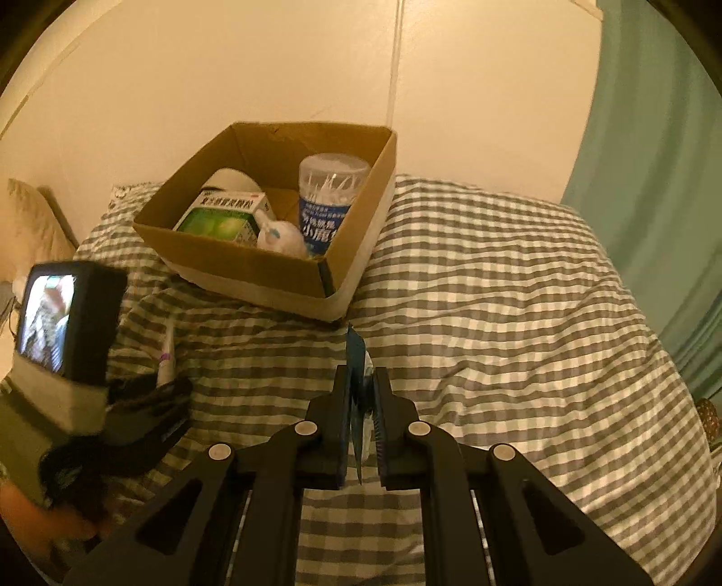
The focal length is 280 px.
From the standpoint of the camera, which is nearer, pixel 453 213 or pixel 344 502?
pixel 344 502

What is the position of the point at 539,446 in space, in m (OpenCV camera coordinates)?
(0.142, 0.116, 0.167)

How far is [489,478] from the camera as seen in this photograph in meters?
0.053

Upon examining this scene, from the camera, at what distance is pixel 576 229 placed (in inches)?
12.97

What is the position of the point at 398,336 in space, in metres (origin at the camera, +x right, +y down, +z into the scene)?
(0.031, 0.029, 0.232)

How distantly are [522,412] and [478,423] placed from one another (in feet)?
0.149

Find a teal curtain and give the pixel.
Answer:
(653, 157)

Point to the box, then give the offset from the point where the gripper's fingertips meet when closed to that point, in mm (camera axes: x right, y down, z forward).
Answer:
(252, 266), offset (-80, -62, 60)

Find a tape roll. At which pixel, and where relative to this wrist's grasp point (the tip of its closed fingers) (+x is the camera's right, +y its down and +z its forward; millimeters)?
(232, 182), offset (-140, -165, 127)

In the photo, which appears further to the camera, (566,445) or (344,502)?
(566,445)

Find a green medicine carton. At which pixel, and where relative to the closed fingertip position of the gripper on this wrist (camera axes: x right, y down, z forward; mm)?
(221, 220), offset (-131, -112, 99)

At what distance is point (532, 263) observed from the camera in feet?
0.935

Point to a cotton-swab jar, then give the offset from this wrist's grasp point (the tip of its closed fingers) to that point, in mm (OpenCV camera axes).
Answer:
(330, 199), offset (-27, -121, 89)

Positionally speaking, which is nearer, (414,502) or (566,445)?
(414,502)

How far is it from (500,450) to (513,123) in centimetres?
44.8

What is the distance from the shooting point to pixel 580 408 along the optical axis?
0.183 metres

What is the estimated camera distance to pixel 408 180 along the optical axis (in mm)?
355

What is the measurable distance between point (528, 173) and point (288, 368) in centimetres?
46.0

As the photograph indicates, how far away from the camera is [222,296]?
0.902 feet

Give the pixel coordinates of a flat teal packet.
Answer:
(356, 361)

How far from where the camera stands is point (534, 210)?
13.61 inches

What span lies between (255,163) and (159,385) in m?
0.295

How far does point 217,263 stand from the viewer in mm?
204
